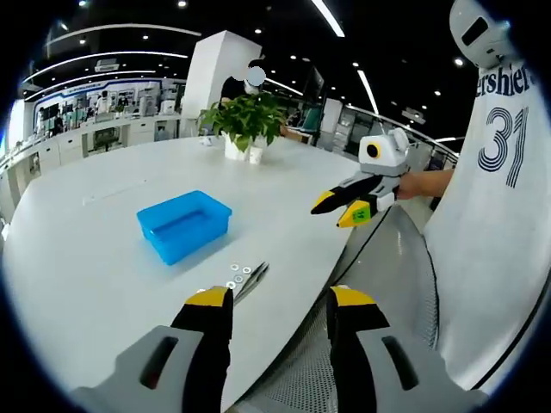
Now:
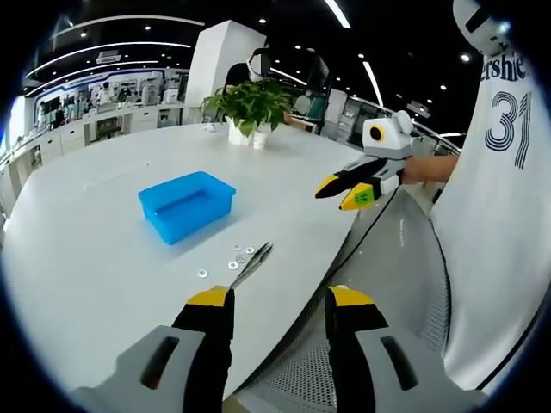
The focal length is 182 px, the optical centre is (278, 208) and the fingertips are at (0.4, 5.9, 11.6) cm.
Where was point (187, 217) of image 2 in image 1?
[185, 238]
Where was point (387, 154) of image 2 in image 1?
[383, 171]
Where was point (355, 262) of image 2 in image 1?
[351, 276]
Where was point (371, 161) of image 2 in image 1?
[367, 177]
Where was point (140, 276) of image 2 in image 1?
[141, 295]
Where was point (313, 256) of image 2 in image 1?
[309, 273]
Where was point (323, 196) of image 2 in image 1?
[318, 212]
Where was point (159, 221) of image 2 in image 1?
[158, 241]
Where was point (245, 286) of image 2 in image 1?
[243, 305]
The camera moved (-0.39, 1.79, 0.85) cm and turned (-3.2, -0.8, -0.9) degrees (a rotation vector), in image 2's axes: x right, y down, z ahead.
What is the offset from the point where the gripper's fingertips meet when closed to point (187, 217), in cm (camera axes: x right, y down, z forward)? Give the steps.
Same point in image 1: (185, 238)
Lens distortion: small
Corrected for the turn = (185, 238) rotated by (3.2, 0.8, 0.9) degrees = (188, 226)
Disparity in y = 226 - 217 = 9 px, too small to triangulate
Depth by eye: about 26.7 cm
Right of the camera: about -14.7 cm
Down from the camera: about 1.4 cm
Offset = (right, down, depth) - fingertips = (-14.7, 1.4, 26.7) - (0.4, 5.9, 11.6) = (-15.1, -4.5, 15.1) cm
Would closing now pinch that exact spot? no
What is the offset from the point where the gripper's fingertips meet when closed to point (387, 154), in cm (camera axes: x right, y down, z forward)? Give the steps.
Same point in image 1: (383, 171)
Lens distortion: too large to triangulate
Depth by eye: about 23.6 cm
Right of the camera: about 16.8 cm
Down from the camera: about -8.3 cm
Offset = (right, down, depth) - fingertips = (16.8, -8.3, 23.6) - (0.4, 5.9, 11.6) = (16.4, -14.2, 12.0) cm
Would closing now pinch that exact spot? no
